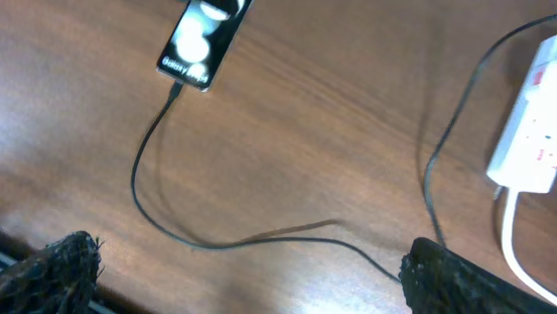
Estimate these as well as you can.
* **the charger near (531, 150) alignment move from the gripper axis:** Right 33.1 cm, then down 11.1 cm.
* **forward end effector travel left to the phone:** 33.6 cm.
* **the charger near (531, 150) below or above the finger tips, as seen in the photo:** Above.
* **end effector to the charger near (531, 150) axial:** 27.4 cm.
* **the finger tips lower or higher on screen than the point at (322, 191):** Lower.
